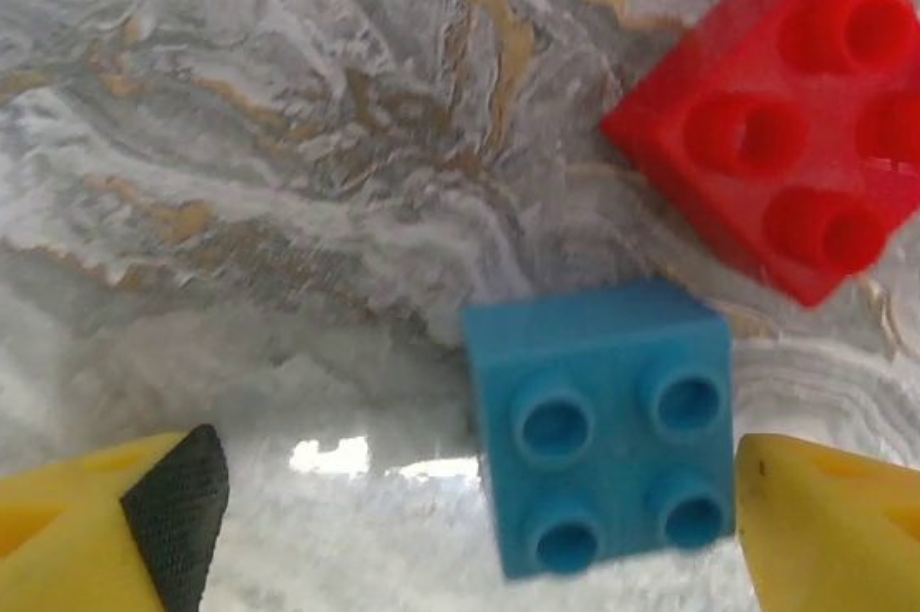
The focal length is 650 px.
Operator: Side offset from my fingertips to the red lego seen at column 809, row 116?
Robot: 4cm to the right
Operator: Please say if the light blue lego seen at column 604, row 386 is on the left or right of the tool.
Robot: right
